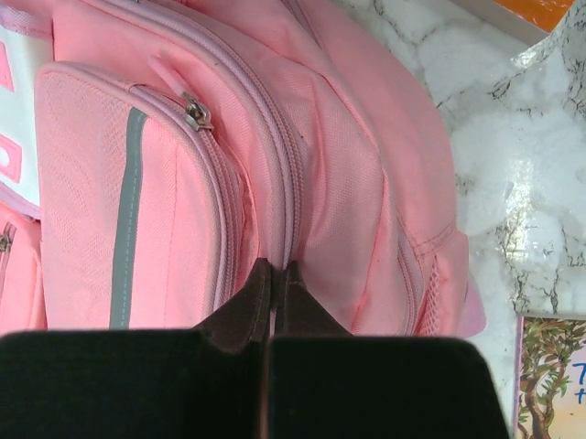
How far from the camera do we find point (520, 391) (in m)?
0.258

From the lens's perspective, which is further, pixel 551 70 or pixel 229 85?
pixel 551 70

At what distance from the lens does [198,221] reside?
0.146 m

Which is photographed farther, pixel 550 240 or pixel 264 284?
pixel 550 240

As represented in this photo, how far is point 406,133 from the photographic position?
0.162 metres

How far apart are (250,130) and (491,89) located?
0.542ft

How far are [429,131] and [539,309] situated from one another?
160 mm

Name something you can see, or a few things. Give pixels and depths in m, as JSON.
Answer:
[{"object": "bag", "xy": [357, 175], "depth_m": 0.149}]

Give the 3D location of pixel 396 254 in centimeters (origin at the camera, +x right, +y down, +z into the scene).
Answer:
(4.5, 1.4, 16.0)

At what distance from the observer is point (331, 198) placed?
14.8cm

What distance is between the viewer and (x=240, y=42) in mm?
154

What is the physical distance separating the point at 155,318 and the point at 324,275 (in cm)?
8.1

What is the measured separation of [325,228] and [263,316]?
0.216ft

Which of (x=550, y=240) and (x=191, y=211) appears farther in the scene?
(x=550, y=240)

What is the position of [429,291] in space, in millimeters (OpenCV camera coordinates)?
(68, 34, 181)

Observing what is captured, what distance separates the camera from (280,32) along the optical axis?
15.7cm

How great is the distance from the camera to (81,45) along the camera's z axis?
17.6cm

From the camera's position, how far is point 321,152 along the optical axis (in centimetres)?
14.7
